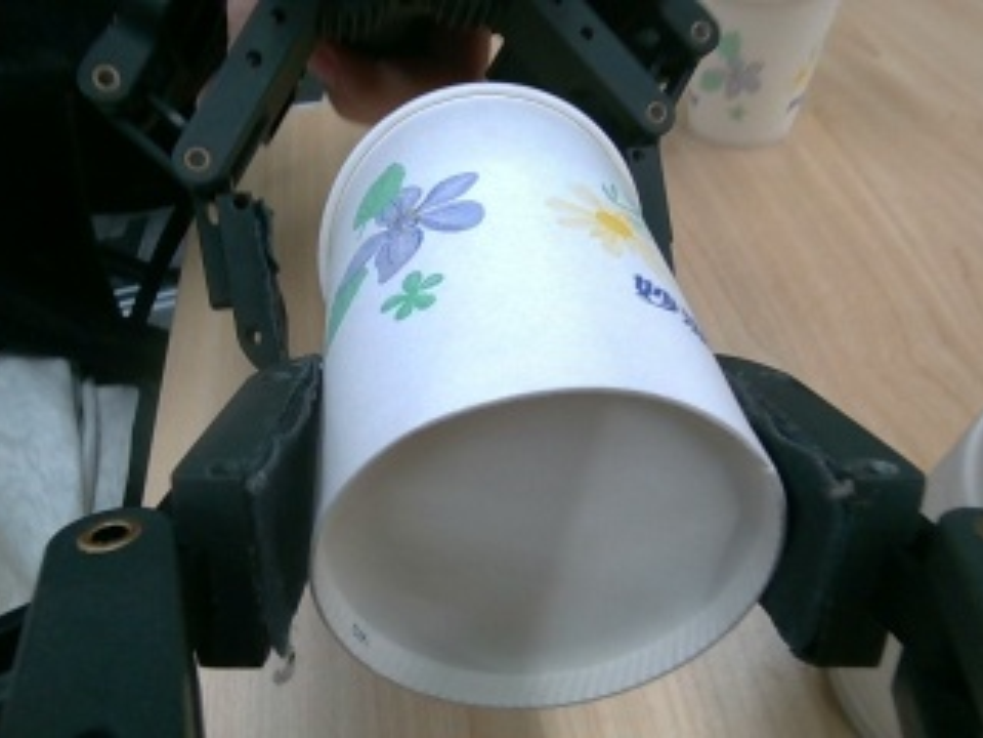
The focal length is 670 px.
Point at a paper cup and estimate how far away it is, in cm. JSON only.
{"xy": [548, 515], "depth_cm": 7.4}
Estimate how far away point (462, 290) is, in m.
0.077
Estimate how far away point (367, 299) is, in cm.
8.7
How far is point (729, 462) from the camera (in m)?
0.072
